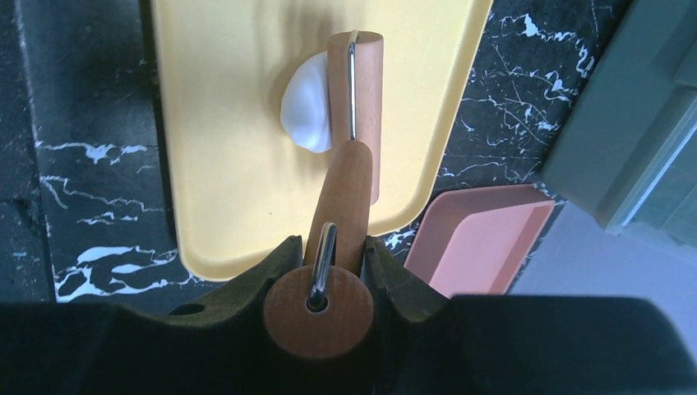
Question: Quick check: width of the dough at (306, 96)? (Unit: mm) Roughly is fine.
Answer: About 27 millimeters, judging by the image.

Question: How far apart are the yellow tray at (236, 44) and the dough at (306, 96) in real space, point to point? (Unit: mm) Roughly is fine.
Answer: Estimated: 44 millimeters.

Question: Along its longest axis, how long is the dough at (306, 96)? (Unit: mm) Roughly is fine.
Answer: Around 47 millimeters, longest side.

